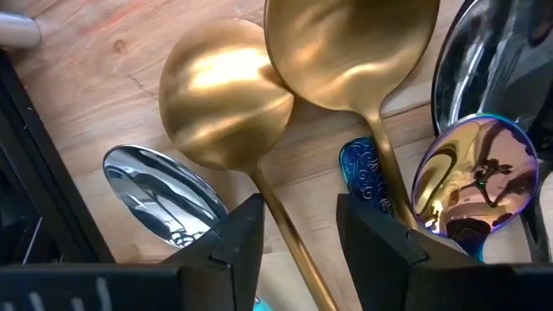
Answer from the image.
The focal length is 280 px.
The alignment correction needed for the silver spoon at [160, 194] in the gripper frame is 5.9 cm to the left and 0.2 cm up.
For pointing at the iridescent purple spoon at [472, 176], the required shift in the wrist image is up.
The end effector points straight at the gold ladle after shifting 2.6 cm to the left and 4.4 cm up.
